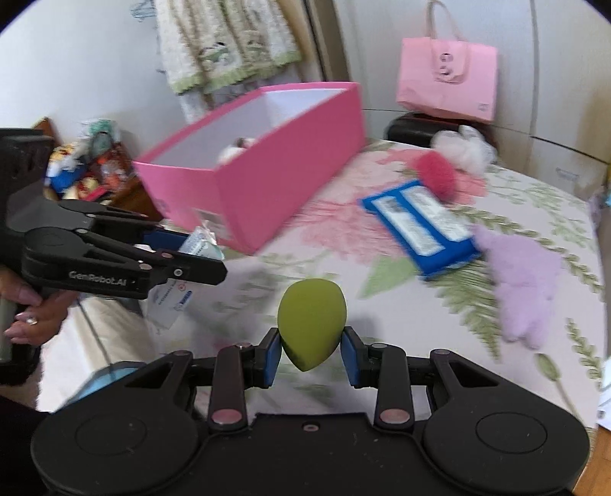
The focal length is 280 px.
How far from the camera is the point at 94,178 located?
3.300 ft

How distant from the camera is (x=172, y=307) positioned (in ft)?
0.612

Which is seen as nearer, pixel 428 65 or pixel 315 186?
pixel 315 186

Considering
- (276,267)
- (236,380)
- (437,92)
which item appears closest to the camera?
(236,380)

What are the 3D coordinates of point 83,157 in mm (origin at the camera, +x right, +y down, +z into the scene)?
(-1067, -529, 949)

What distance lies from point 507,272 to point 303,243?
0.199 m

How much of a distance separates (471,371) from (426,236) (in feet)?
0.621

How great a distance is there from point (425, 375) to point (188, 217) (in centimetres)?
31.4

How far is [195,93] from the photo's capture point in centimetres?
87.5

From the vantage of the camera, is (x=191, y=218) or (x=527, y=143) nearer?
(x=191, y=218)

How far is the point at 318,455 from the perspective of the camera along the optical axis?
46mm

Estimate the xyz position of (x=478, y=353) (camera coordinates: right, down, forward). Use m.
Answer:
(0.126, 0.063, 0.179)

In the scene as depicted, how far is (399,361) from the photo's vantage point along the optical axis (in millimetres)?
85

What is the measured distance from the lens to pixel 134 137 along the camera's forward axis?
122.2 centimetres

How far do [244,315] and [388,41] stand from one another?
40.19 inches

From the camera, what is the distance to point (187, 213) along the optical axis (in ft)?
1.033

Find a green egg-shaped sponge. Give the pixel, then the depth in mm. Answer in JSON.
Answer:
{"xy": [311, 320], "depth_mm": 132}

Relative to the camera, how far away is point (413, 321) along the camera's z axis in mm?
212
